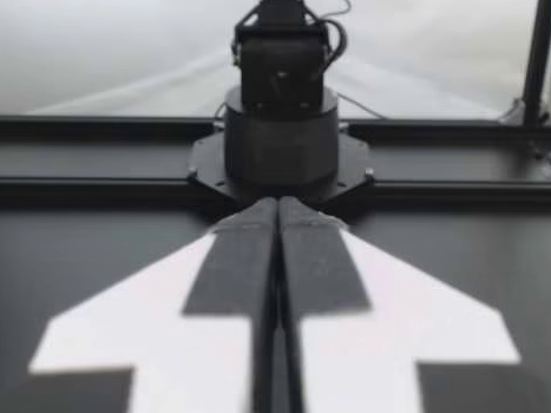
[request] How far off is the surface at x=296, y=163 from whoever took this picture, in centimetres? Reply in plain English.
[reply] The surface at x=296, y=163 sits 74.8 centimetres from the camera.
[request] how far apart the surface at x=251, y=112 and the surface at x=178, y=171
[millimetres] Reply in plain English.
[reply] The Euclidean distance from the surface at x=251, y=112 to the surface at x=178, y=171 measures 151 millimetres.
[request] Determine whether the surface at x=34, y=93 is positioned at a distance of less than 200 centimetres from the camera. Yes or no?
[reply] Yes
